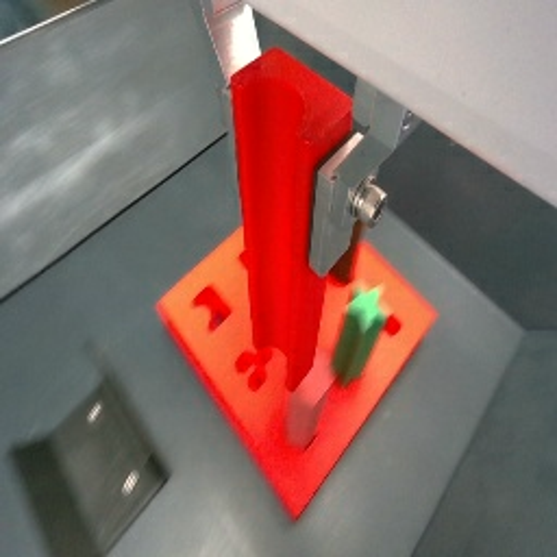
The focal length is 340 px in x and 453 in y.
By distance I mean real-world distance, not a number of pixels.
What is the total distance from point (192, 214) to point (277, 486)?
0.324 metres

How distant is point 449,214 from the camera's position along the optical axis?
17.98 inches

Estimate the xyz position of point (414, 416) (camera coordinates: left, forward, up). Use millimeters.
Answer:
(-165, 391, -120)

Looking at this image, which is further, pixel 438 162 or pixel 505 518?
pixel 438 162

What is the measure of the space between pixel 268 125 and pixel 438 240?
1.369 ft

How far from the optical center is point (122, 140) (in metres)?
0.512

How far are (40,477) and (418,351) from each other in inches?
17.05

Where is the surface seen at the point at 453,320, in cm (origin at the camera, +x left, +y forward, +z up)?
(-24.0, 44.6, -4.2)

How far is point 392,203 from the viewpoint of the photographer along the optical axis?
514 mm

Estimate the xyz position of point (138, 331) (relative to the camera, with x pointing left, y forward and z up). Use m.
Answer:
(0.171, 0.432, -0.051)

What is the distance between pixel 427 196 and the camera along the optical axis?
0.471 metres

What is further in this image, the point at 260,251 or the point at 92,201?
the point at 92,201

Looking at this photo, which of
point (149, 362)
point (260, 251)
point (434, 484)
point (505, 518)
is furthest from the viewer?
point (149, 362)

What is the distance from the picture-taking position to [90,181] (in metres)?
0.491

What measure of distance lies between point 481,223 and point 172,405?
0.419 metres

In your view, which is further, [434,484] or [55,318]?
[55,318]

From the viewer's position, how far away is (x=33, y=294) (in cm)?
45.3

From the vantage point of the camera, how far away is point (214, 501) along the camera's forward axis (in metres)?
0.351

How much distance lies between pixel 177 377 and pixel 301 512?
7.24 inches

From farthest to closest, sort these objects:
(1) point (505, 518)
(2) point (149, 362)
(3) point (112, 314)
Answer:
1. (3) point (112, 314)
2. (2) point (149, 362)
3. (1) point (505, 518)

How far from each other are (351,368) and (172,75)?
451mm

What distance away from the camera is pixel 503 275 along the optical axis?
43.3cm

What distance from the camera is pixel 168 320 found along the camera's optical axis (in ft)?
1.306
